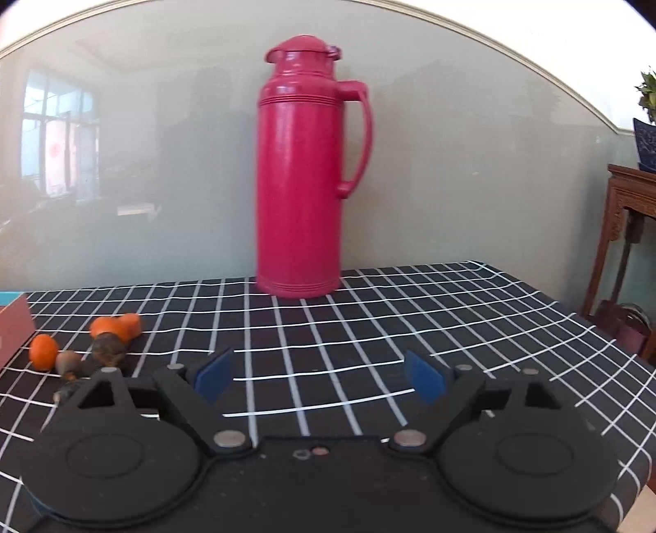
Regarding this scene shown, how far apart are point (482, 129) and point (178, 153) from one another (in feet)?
2.04

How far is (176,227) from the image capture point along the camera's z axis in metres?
0.48

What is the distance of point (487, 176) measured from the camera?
591 mm

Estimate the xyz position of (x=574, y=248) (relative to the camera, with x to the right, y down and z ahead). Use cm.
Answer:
(85.3, -10.5, 76.2)

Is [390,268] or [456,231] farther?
[456,231]

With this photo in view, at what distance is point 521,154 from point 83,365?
922 millimetres

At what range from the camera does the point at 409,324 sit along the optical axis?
371 millimetres

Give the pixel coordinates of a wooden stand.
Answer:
(632, 230)

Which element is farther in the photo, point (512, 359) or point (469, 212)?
point (469, 212)

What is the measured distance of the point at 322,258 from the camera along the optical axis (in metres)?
0.43

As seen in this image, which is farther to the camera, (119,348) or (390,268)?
(390,268)

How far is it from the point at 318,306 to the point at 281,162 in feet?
0.66

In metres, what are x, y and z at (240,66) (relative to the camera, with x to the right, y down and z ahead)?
(-0.136, -0.358, 0.410)

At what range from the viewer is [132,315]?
312 mm

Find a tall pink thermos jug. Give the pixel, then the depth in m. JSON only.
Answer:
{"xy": [301, 172], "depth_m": 0.389}

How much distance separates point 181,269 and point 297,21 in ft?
1.63

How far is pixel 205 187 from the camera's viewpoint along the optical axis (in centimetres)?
47.1

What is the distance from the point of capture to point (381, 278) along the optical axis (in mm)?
520

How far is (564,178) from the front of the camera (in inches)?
25.96
